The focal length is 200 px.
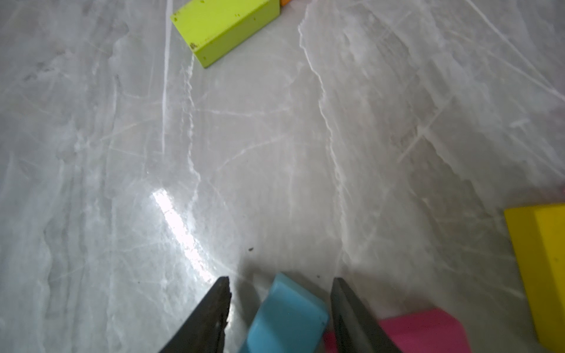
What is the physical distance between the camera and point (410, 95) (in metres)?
0.118

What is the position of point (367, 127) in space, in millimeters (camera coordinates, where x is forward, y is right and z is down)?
(116, 51, -27)

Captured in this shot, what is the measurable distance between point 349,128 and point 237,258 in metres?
0.094

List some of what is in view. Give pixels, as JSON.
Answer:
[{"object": "blue block", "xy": [287, 318]}]

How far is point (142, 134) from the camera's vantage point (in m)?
0.123

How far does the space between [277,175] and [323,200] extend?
0.096 ft

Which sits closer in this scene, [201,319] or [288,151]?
[201,319]

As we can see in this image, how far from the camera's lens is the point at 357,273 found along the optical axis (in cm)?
10.4

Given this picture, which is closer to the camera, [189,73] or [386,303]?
[386,303]

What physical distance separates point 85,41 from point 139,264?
0.481ft

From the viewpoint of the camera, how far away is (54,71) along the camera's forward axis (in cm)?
13.4

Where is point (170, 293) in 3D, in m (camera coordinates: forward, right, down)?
(0.108, -0.060, 0.060)

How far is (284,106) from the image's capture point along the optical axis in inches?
4.77

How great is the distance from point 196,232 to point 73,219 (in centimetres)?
7.6

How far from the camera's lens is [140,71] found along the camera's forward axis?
13.0cm

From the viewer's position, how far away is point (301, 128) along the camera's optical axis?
11.8 centimetres

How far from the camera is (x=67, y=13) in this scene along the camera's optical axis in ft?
0.464
